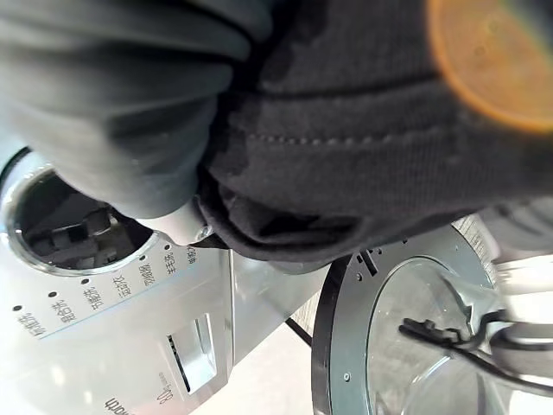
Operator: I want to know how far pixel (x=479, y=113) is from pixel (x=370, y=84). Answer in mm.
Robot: 35 millimetres
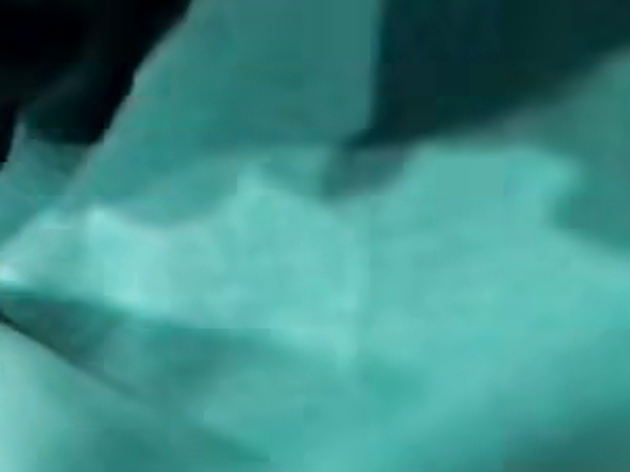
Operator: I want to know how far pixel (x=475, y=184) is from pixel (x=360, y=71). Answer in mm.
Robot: 20 millimetres
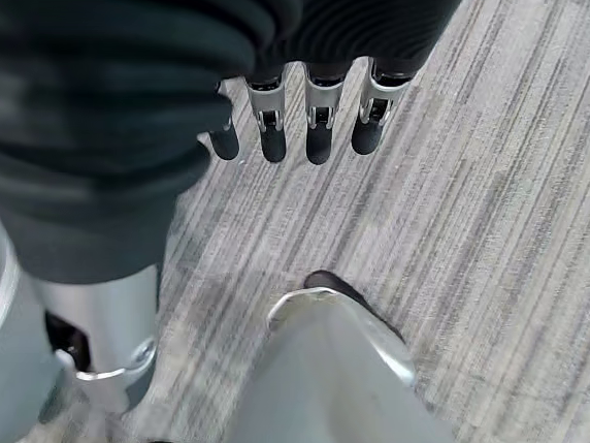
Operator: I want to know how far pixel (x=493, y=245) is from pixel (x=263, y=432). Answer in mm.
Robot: 471 millimetres
